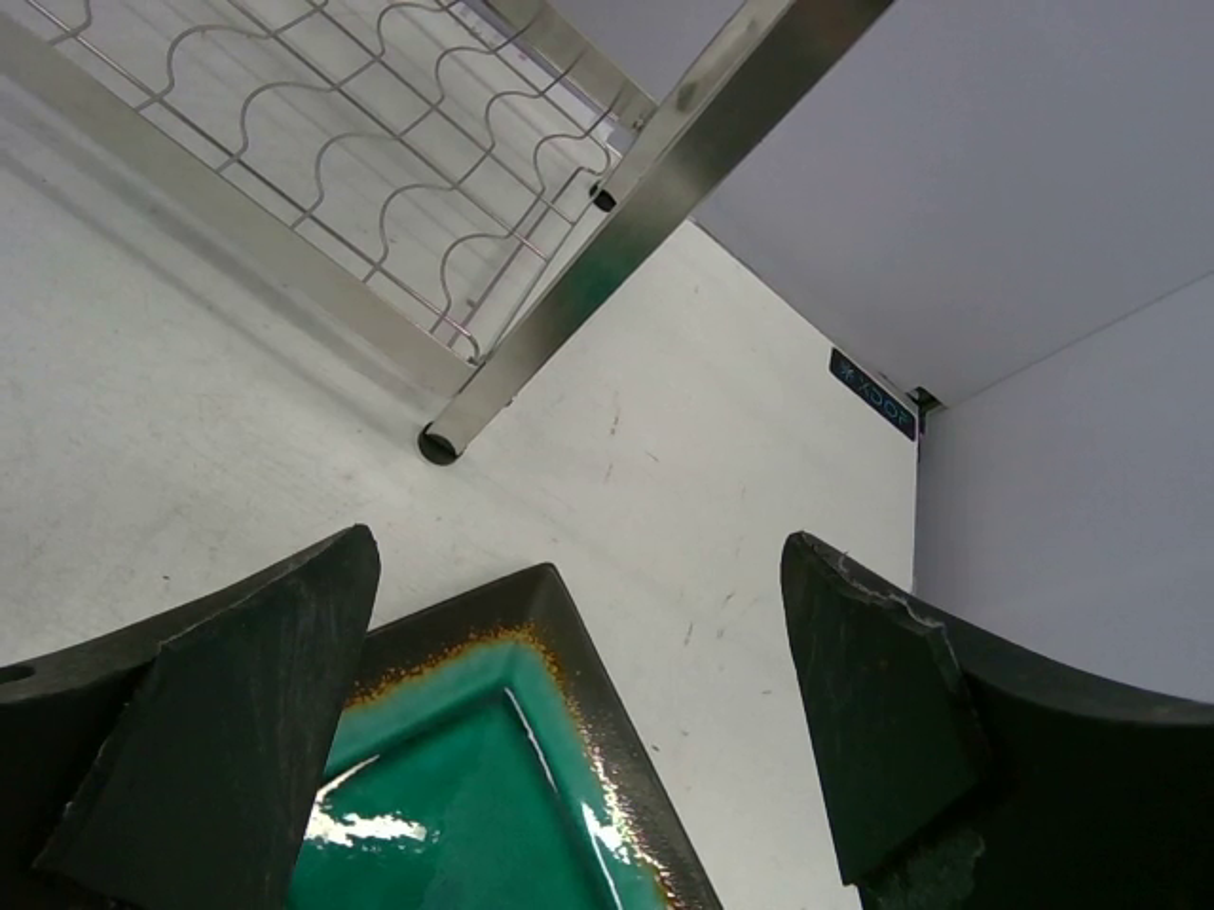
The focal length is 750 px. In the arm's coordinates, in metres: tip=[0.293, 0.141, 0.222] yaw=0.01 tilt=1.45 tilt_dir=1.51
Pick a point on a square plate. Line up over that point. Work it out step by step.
Square plate: at (490, 778)
Going straight down, the gripper lands at: (320, 730)
Gap right in the image ≈ 0.072 m
Gap up in the image ≈ -0.014 m
Image right, in the arm's axes = (cos(yaw), sin(yaw)) = (cos(0.01), sin(0.01)) = (1.000, 0.010)
Image up, in the arm's axes = (-sin(yaw), cos(yaw)) = (-0.010, 1.000)
Move = gap right × image right + gap up × image up = 0.072 × (1.000, 0.010) + (-0.014) × (-0.010, 1.000) = (0.072, -0.013) m
Goal = tip + move = (0.293, 0.141) + (0.072, -0.013) = (0.365, 0.128) m
Distance to move = √(0.072² + (-0.013)²) = 0.073 m
Lined up before moving (within 0.02 m)? 0.073 ≥ 0.02, so no
